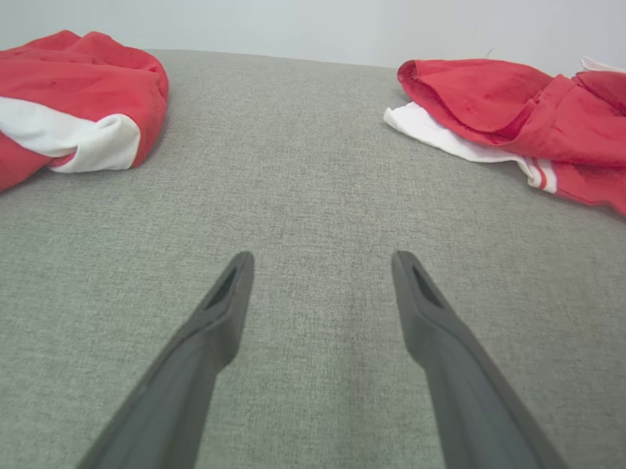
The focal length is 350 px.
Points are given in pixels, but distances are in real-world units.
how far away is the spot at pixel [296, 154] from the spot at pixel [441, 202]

10.2 cm

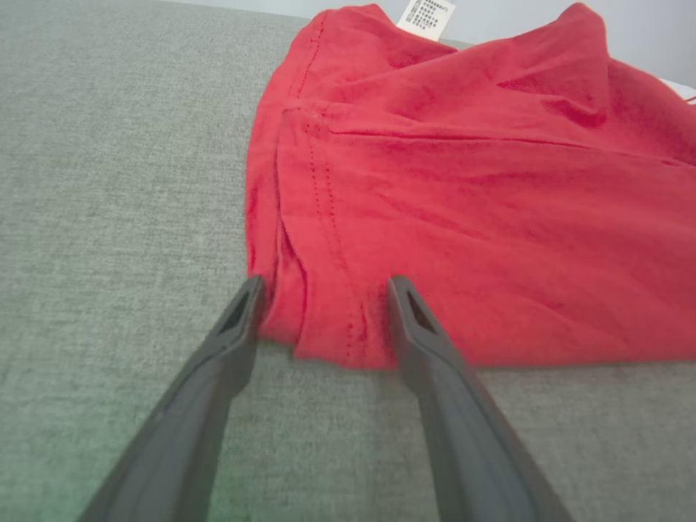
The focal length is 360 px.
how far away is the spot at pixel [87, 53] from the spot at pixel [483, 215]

21.6 cm

